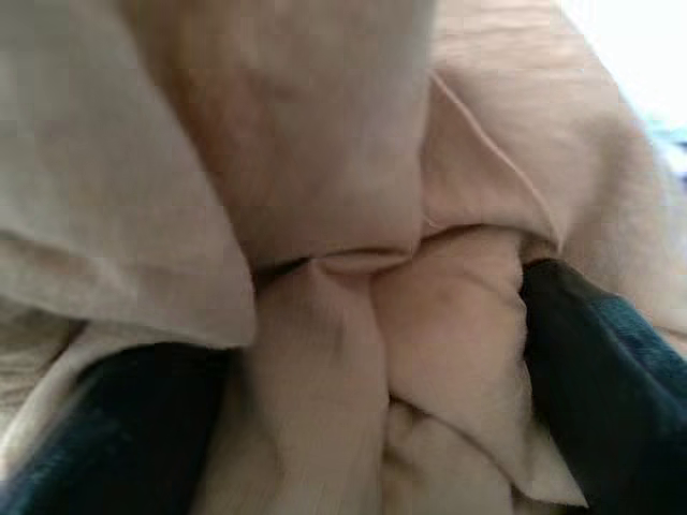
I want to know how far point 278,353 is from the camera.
2.8 inches.
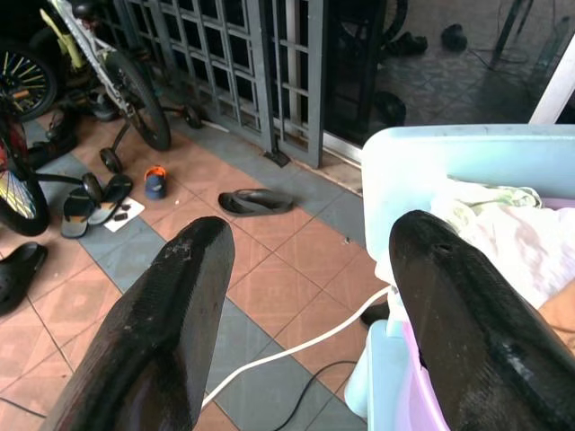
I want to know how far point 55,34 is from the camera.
60.4 inches.
